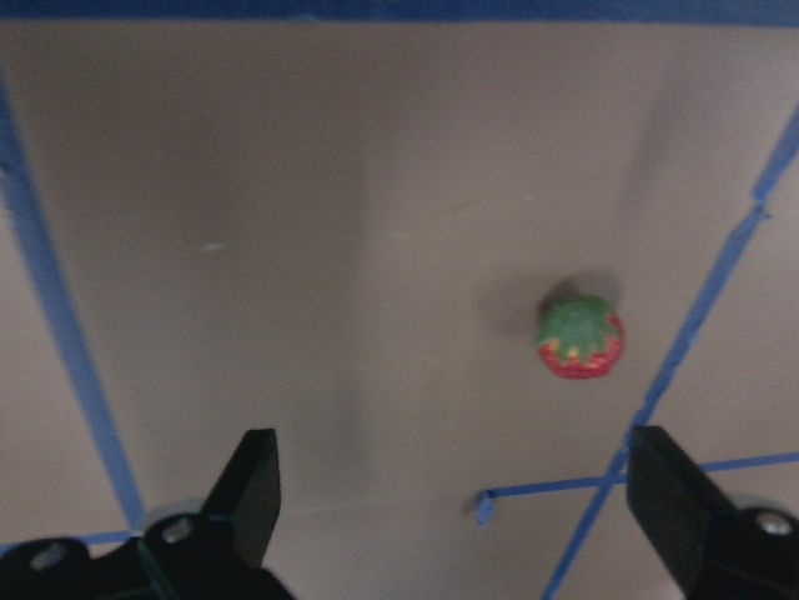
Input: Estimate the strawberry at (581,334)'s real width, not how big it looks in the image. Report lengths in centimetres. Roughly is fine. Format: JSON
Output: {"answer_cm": 3}
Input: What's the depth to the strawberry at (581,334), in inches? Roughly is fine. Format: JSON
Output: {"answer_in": 9}
